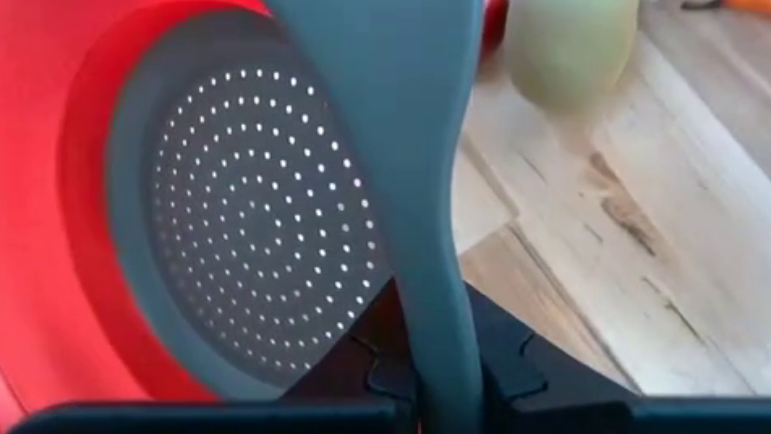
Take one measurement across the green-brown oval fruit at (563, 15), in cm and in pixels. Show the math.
Physical size ~ 4.8 cm
Edges: (511, 7), (635, 28)
Size in the image = sqrt((635 - 511)**2 + (28 - 7)**2) = 126 px
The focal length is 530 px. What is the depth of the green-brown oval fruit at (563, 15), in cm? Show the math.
Distance from the camera = focal length * physical size / size in the image = 530 * 4.8 / 126 = 20.2 cm
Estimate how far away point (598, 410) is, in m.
0.040
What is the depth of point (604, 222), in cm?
23.6
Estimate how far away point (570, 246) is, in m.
0.243
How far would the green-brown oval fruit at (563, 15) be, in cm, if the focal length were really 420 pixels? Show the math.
Distance from the camera = focal length * physical size / size in the image = 420 * 4.8 / 126 = 16.0 cm
